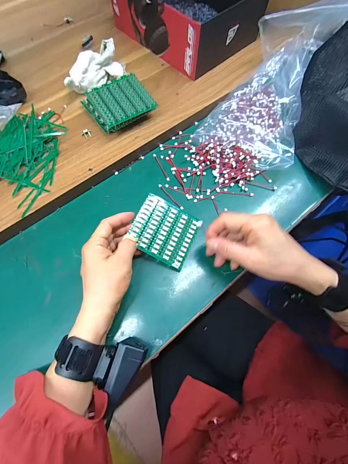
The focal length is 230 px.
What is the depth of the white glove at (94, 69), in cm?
40.9
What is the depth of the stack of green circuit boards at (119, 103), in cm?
38.6
